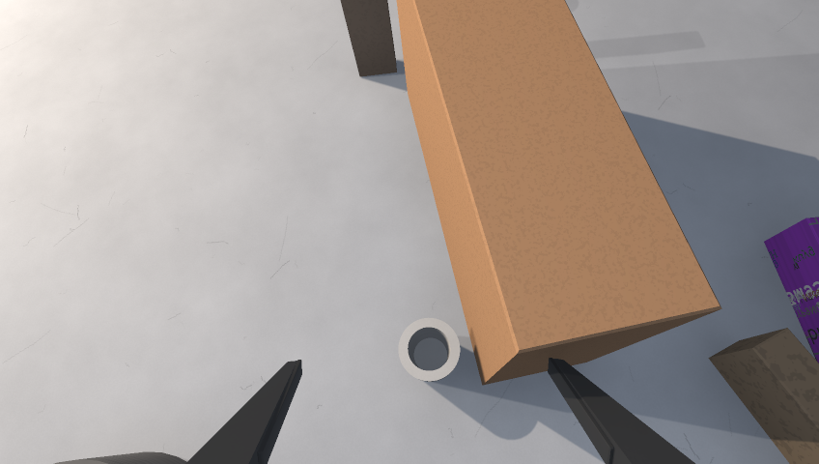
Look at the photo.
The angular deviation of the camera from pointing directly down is 24°.
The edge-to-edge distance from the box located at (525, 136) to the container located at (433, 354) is 0.9 centimetres.
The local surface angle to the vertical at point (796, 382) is 90°.
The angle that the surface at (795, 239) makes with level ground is 90°.
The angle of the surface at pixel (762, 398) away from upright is 0°.
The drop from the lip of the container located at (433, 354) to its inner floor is 2.3 centimetres.
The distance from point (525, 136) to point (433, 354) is 13.7 centimetres.
